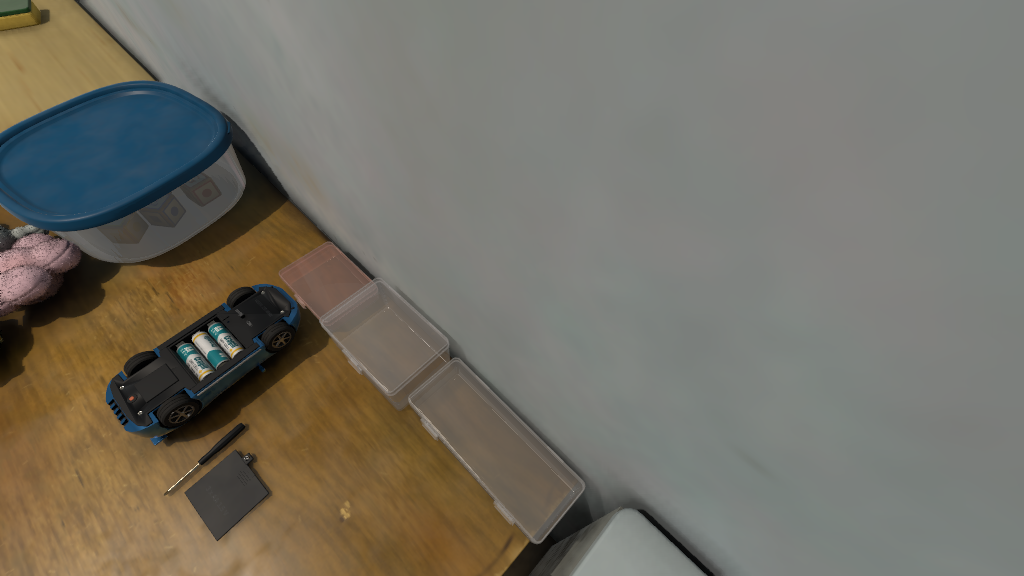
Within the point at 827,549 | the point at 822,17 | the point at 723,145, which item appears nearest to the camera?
the point at 822,17

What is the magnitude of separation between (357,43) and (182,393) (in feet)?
1.20

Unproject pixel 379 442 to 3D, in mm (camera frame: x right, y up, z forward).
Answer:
(-132, -154, 430)

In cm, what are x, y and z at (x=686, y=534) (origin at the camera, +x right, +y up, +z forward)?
(12.9, -18.2, 31.9)

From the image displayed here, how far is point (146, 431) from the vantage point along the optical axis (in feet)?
1.27

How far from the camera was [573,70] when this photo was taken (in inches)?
5.88

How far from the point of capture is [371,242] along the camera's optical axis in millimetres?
453

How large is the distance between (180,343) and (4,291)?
0.19 m

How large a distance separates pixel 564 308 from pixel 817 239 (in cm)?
14.1

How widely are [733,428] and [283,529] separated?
386 millimetres

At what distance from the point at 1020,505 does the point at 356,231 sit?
48.4 centimetres

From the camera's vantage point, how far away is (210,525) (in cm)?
38.2

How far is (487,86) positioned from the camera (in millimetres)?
185

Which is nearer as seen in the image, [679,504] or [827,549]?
[827,549]

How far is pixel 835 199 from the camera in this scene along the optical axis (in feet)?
0.38

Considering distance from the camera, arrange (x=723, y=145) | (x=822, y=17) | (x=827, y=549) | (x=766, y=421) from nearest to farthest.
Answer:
(x=822, y=17) → (x=723, y=145) → (x=766, y=421) → (x=827, y=549)

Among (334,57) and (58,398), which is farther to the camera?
(58,398)

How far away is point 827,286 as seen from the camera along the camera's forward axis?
13.1cm

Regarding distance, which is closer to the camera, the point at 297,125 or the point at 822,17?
the point at 822,17

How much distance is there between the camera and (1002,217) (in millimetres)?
94

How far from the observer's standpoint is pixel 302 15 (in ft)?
0.87

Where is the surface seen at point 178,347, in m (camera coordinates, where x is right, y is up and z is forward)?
(-0.333, -0.059, 0.432)

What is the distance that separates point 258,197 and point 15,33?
797mm
